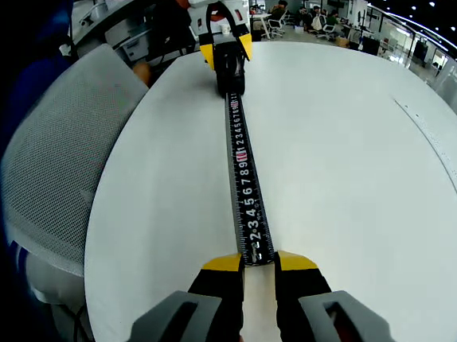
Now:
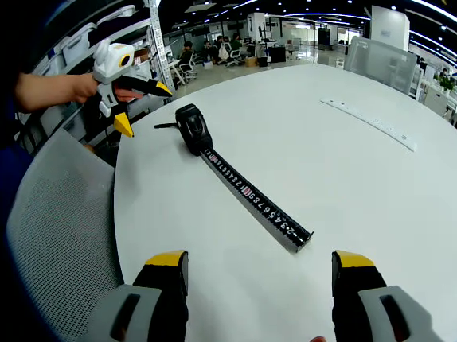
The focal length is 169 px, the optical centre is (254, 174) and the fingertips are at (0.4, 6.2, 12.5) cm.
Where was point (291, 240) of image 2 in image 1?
[247, 250]
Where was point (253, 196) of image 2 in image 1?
[244, 165]
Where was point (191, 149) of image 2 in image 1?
[219, 89]
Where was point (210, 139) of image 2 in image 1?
[243, 84]
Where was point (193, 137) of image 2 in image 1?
[225, 75]
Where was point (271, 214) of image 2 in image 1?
[248, 199]
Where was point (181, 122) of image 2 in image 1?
[216, 55]
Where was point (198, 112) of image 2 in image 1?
[239, 51]
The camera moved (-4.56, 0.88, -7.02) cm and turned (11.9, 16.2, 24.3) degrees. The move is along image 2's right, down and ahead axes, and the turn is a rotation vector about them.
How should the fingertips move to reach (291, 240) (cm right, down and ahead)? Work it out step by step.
Same point in image 1: (247, 250)
Lens distortion: small
With the camera's turn undone = (247, 250) rotated by (-11.9, -16.2, -24.3) degrees = (241, 305)
Parallax in y = 305 - 240 = 65 px
Pixels from centre = 305 - 174 = 131 px
Depth = (focal length × move down - pixels from centre × move ahead) / parallax = (169 × 0.88 - 131 × (-7.02)) / 65 = (148.72 - (-919.62)) / 65 = 1068.34 / 65 = 16.4 cm
Right of the camera ≈ 3.8 cm
Down from the camera ≈ 7.0 cm
Offset = (right, down, depth) - fingertips = (3.8, 7.0, 16.4) - (0.4, 6.2, 12.5) = (3.4, 0.8, 3.9) cm
Between the fingers? no
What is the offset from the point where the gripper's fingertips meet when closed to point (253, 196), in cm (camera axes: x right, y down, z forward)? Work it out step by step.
Same point in image 1: (244, 165)
Lens distortion: small
With the camera's turn undone = (244, 165) rotated by (-11.9, -16.2, -24.3) degrees = (199, 216)
Parallax in x = 199 - 253 = -54 px
Pixels from centre = 199 - 254 = -55 px
Depth = (focal length × move right - pixels from centre × move ahead) / parallax = (169 × (-4.56) - (-55) × (-7.02)) / (-54) = (-770.64 - 386.1) / (-54) = -1156.74 / (-54) = 21.4 cm
Right of the camera = (x - centre x) × depth / focal length = (253 - 254) × 21.4 / 169 = -0.1 cm
Down from the camera = (y - centre y) × depth / focal length = (196 - 174) × 21.4 / 169 = 2.8 cm
Offset = (right, down, depth) - fingertips = (-0.1, 2.8, 21.4) - (0.4, 6.2, 12.5) = (-0.5, -3.4, 8.9) cm
Between the fingers? no
